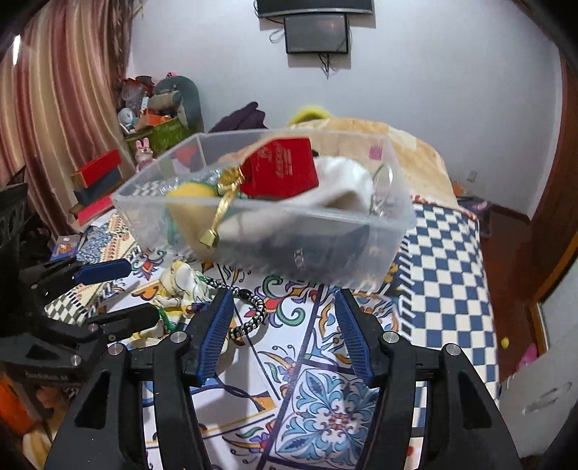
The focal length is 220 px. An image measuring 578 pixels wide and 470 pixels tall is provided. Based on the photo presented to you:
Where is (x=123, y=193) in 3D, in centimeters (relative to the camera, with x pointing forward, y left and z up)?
(18.4, 16.3, 4.7)

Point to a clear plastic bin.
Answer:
[401, 224]

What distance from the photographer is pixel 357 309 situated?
9.6 centimetres

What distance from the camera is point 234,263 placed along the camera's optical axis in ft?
0.620

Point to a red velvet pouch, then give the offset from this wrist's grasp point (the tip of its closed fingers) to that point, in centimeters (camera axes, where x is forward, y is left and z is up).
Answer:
(282, 170), offset (4.0, 0.1, 9.1)

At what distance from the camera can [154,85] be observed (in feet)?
4.527

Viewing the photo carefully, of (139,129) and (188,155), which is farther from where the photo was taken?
(139,129)

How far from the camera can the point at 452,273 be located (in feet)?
0.527

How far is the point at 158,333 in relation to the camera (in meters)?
0.141

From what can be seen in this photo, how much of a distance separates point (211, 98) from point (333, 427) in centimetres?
193.3

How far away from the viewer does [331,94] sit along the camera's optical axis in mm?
1240

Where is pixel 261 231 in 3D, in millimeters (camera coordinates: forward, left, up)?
(146, 13, 5)

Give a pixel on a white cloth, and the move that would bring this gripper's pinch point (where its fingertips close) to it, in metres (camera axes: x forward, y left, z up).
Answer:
(343, 181), offset (0.002, -0.037, 0.073)

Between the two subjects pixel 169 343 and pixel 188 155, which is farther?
pixel 188 155

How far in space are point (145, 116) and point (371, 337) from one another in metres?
1.783

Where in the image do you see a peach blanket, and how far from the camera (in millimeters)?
(408, 145), 643 millimeters

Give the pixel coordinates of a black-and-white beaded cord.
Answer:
[260,311]

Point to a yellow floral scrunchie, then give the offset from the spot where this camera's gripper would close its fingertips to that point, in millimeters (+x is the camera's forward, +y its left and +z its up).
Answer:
[181, 282], offset (20, 74, 5)

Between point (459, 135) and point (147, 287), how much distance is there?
1.822 m

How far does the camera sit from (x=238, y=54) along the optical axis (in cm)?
117.5

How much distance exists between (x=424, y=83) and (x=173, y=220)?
162.4 cm

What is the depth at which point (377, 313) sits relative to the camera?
149mm

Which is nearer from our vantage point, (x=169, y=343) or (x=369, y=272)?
(x=169, y=343)
